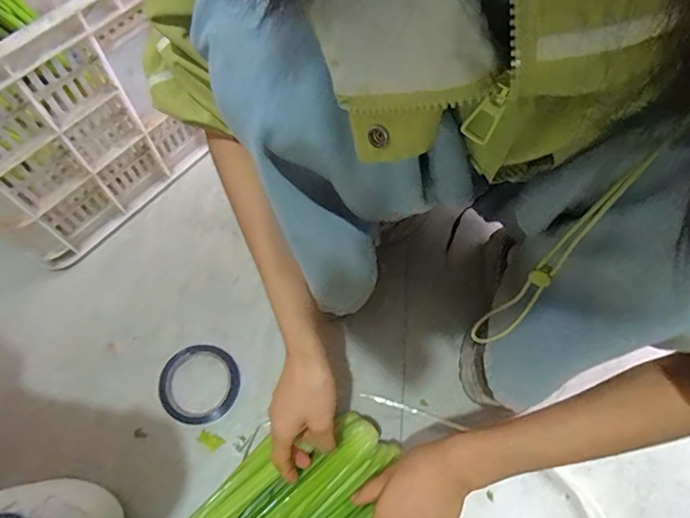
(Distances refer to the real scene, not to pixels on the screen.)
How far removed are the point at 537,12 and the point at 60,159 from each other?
1.835ft

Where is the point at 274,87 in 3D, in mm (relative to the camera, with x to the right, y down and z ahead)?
(-35, -85, 232)

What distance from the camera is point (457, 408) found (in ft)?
1.96

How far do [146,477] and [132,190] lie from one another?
0.39 metres

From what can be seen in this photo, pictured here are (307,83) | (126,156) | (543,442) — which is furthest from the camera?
(126,156)

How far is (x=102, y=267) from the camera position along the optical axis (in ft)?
2.19

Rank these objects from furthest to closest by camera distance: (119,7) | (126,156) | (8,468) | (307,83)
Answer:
(126,156), (8,468), (119,7), (307,83)

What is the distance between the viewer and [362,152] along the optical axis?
24.2 cm

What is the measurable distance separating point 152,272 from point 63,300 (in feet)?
0.41

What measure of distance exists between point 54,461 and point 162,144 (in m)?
0.43

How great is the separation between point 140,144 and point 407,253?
0.40 m

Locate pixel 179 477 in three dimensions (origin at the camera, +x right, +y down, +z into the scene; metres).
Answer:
(-0.197, 0.260, 0.563)

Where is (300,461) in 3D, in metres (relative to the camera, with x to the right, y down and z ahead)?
(-0.047, 0.217, 0.506)

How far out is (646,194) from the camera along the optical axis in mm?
215

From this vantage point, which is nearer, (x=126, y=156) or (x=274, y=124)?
(x=274, y=124)

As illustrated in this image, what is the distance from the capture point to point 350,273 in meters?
0.41

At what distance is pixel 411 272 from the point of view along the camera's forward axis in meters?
0.66

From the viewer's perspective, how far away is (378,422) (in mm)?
587

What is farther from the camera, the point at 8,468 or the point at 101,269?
the point at 101,269

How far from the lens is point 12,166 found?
509 mm

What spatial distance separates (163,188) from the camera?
0.72 meters

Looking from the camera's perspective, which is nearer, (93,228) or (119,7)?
(119,7)

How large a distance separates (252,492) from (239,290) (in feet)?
0.88
